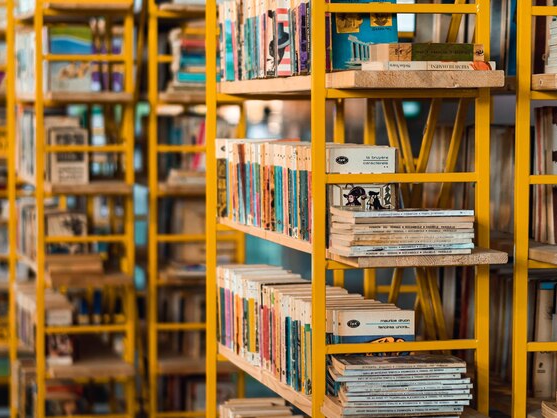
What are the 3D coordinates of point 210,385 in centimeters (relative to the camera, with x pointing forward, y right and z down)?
(427, -24, 62)

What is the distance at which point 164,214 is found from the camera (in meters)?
6.32

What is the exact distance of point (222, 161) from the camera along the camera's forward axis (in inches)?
169

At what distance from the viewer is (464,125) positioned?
3.88m

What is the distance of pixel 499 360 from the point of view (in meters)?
4.00

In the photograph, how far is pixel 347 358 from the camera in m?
3.29

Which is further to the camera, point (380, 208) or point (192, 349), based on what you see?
point (192, 349)

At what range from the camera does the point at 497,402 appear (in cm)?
376

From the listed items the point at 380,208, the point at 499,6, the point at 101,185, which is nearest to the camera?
the point at 380,208

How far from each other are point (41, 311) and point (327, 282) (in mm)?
1600

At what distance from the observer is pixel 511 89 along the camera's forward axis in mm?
3545

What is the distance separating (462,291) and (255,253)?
26.1 ft

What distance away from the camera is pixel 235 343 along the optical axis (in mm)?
4130

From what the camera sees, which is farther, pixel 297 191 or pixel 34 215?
pixel 34 215

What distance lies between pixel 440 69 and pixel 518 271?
2.25ft

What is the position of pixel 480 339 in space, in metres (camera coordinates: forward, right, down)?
(3.42, 0.57, 0.37)

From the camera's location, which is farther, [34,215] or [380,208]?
[34,215]

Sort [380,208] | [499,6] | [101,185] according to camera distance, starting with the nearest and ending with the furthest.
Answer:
[380,208]
[499,6]
[101,185]

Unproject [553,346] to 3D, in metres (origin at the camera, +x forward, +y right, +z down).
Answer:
(3.52, 0.79, 0.40)

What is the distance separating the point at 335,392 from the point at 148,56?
3.00 metres

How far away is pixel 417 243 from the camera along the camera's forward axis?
123 inches

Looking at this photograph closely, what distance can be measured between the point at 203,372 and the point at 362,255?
313 cm

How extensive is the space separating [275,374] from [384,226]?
842 mm
